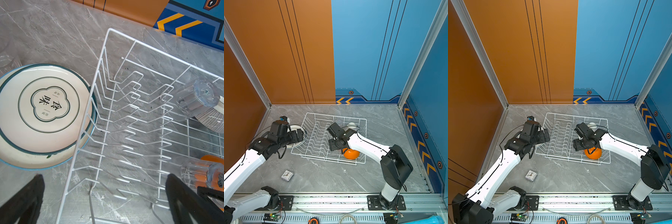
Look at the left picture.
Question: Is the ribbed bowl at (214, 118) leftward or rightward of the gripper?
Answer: right

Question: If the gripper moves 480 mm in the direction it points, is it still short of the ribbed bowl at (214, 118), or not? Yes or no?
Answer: no

